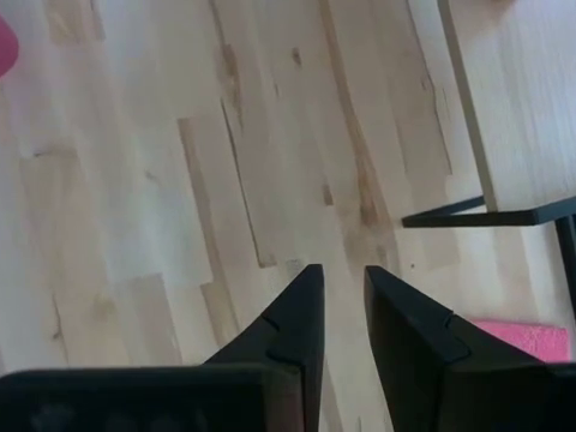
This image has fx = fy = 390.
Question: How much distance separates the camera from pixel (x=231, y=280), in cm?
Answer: About 37.7 centimetres.

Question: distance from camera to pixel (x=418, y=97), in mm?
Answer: About 424 millimetres.

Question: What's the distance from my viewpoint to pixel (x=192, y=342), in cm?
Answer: About 36.9 centimetres.

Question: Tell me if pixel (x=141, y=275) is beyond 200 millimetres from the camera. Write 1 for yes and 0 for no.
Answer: 1

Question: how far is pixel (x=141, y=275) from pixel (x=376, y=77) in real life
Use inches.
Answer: About 12.2 inches.

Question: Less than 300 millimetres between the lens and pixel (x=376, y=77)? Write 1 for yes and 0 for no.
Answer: 0

